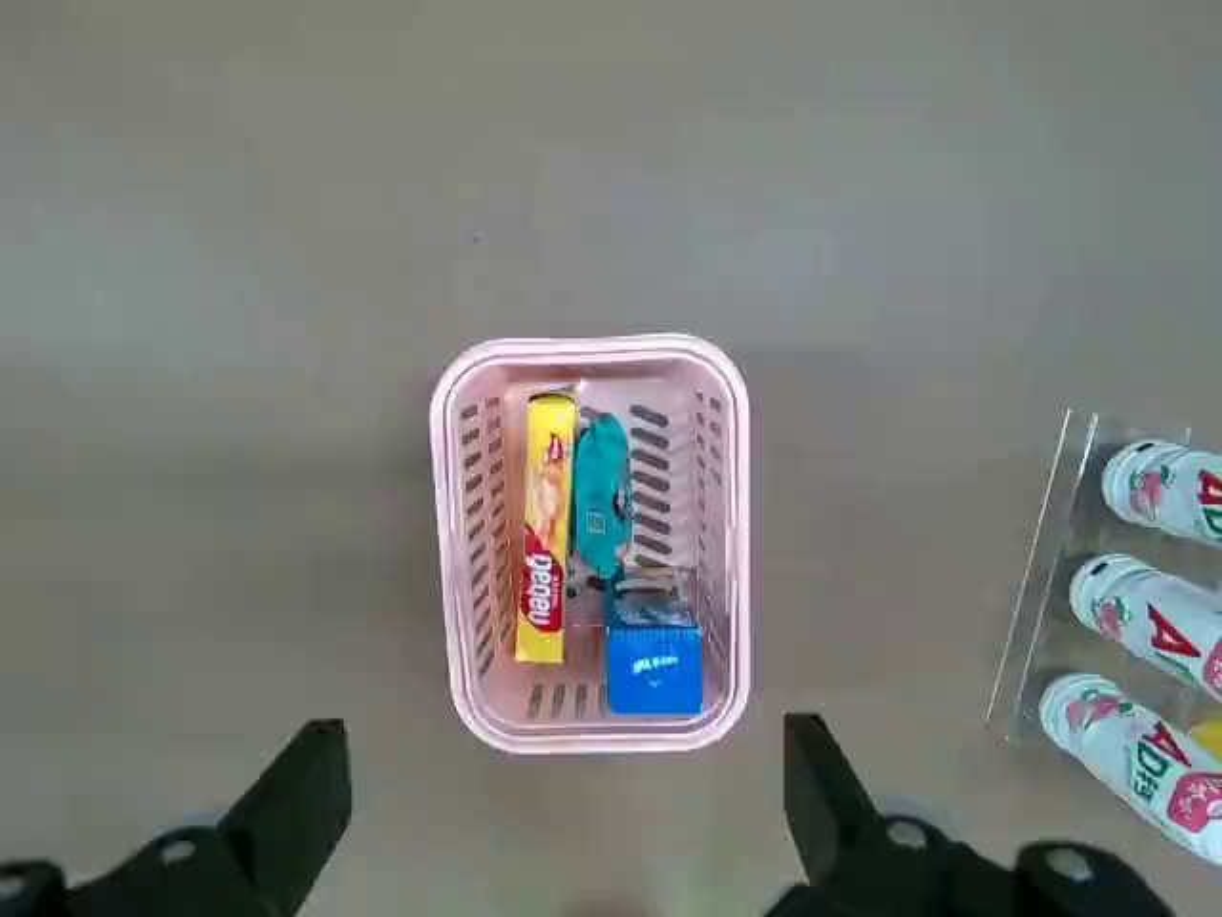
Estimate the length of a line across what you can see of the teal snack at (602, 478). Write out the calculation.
True span ≈ 12.7 cm
Endpoints: (602, 415), (602, 577)
Span in the image = 577 − 415 = 162 px
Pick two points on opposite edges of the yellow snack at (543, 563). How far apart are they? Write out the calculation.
True span ≈ 19.8 cm
Endpoints: (539, 662), (552, 395)
Span in the image = √((552 − 539)² + (662 − 395)²) = 267 px
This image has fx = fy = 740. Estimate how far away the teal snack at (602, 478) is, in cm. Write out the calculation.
Distance = focal length × true span / span in the image = 740 × 12.7 / 162 = 58.0 cm
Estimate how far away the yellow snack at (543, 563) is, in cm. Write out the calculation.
Distance = focal length × true span / span in the image = 740 × 19.8 / 267 = 54.9 cm
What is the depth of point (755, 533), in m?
0.624
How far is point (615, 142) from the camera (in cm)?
57.2
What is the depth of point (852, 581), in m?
0.629
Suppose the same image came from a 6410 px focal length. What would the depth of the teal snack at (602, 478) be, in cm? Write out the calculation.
Distance = focal length × true span / span in the image = 6410 × 12.7 / 162 = 502.5 cm
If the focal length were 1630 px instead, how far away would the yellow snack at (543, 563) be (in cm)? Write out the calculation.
Distance = focal length × true span / span in the image = 1630 × 19.8 / 267 = 120.9 cm
